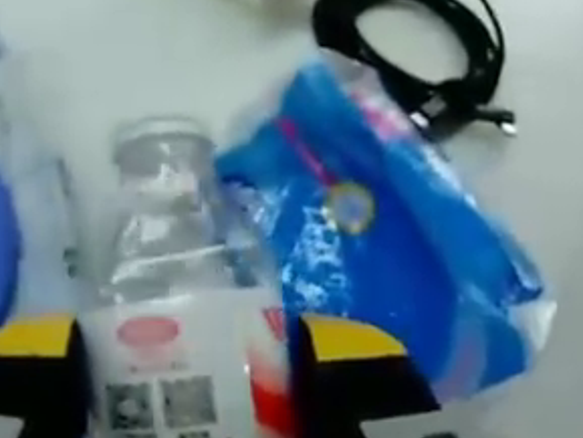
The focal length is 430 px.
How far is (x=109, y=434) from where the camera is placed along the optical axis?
8.4 centimetres

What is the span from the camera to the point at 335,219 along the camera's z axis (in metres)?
0.15

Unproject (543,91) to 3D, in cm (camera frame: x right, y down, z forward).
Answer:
(15.7, -6.5, 21.8)

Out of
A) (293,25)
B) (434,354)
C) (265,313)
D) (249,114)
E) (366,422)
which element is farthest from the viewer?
(293,25)

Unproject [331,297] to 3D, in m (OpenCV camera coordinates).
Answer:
(0.014, 0.026, 0.140)

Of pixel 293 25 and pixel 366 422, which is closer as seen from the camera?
pixel 366 422

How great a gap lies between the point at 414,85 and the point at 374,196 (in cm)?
6.9

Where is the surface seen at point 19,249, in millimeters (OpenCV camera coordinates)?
(-97, 15, 133)

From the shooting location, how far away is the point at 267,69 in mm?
193

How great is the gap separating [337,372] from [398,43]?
0.18 meters

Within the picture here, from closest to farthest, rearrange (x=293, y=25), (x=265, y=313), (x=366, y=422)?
(x=366, y=422)
(x=265, y=313)
(x=293, y=25)

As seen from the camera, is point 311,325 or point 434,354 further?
point 434,354

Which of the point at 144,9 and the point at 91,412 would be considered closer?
the point at 91,412

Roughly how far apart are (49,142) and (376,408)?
160 millimetres

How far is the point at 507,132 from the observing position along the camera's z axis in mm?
201

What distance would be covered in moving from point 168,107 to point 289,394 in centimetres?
13.1

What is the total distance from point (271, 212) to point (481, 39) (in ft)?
0.54

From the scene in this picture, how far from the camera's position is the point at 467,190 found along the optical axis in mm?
184

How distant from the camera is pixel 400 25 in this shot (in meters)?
0.22

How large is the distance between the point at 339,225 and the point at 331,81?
0.05 m

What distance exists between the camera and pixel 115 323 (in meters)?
0.09

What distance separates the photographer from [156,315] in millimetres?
91

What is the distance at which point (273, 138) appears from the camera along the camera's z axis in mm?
151
